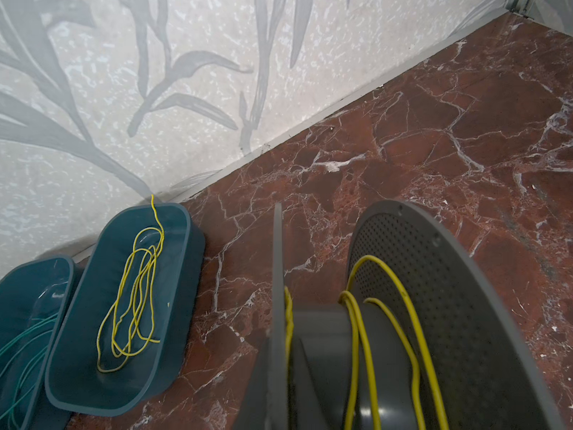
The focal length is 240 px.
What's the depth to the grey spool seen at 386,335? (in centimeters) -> 12.1 cm
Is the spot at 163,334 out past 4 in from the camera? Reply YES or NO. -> YES
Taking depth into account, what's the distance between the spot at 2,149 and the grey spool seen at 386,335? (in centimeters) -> 49.1 cm
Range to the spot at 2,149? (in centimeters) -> 31.6 cm
